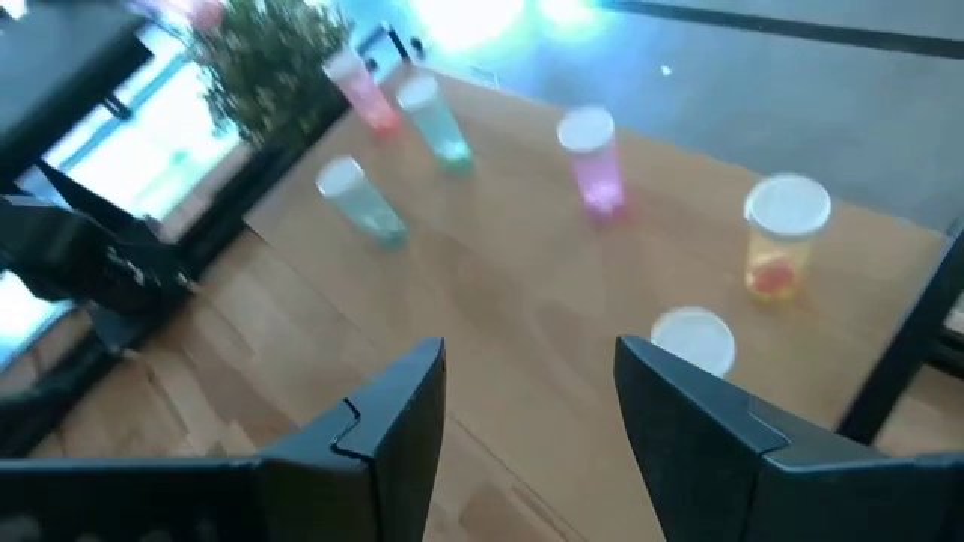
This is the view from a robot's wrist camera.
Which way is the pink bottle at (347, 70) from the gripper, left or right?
Left.
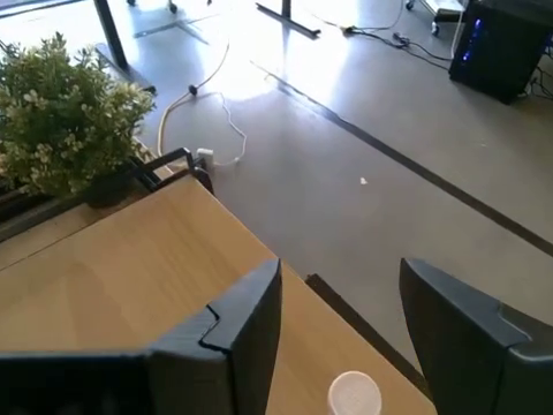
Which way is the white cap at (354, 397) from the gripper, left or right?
Right.
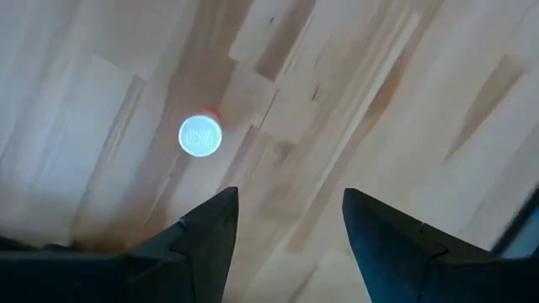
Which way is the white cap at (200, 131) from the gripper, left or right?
Left.
